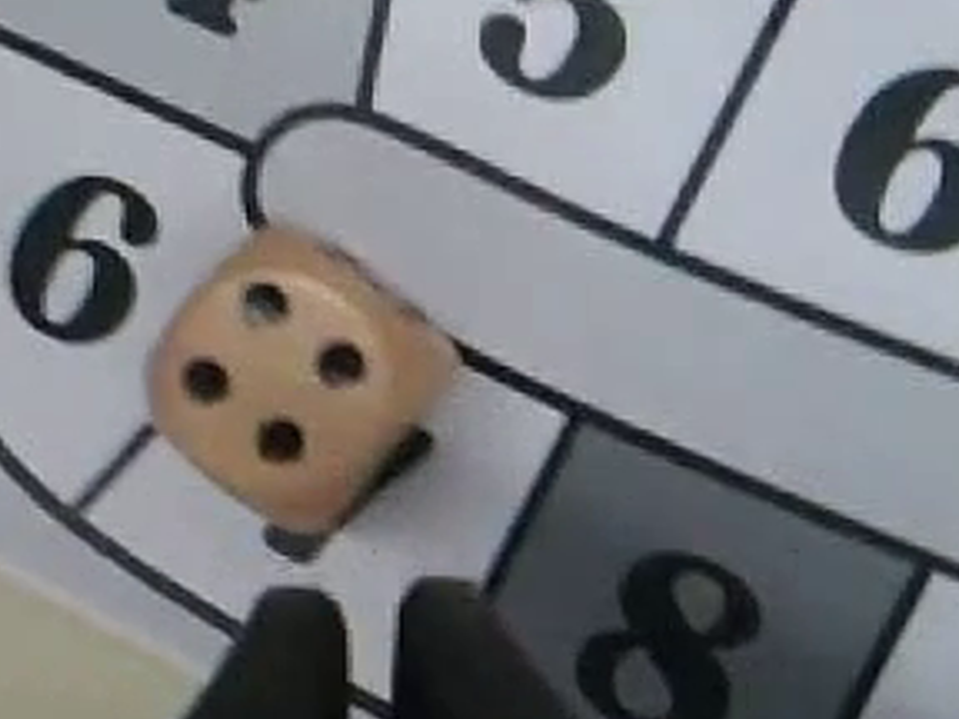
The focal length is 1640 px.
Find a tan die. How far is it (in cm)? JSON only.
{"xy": [294, 371], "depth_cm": 18.7}
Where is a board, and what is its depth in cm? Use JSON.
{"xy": [820, 14], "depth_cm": 20.5}
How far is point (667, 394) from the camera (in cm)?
20.7
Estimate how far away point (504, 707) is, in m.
0.095
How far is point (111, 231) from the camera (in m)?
0.222
